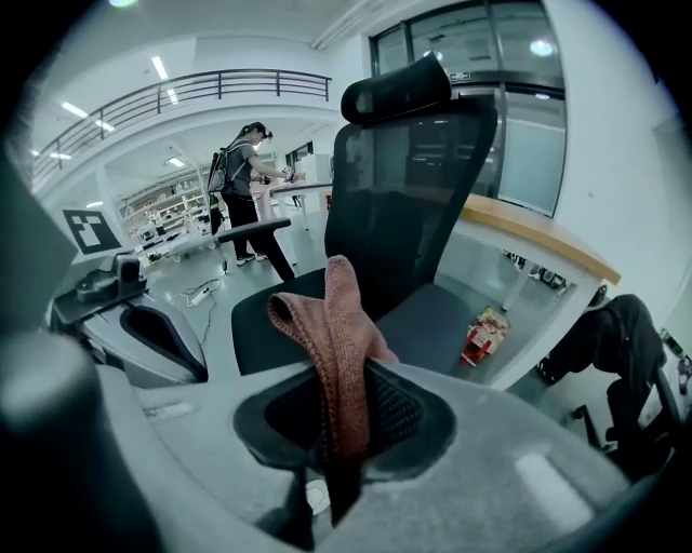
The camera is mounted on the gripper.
From where the camera is, is pixel (482, 305) the more distant one compared to pixel (385, 167)? (yes/no)
Yes
From this vantage point, how far off is pixel (408, 272), in meters?
Approximately 0.399 metres
What's the depth to pixel (325, 202), in meters?
Approximately 3.971 metres
Is it the case that pixel (328, 201) lies farther from the camera than pixel (353, 225)? (yes/no)
Yes
What is the depth value of pixel (266, 323), in meters?
Approximately 0.450 metres
Could you work out the distance between pixel (266, 323) and pixel (325, 202), in meters?
Approximately 4.122 metres
Can you estimate how far pixel (328, 201) is from pixel (482, 305), in meters?
Approximately 3.956 metres
Give me the direct distance from pixel (408, 272) to pixel (353, 225). Report lengths in meters.
Approximately 0.234 metres
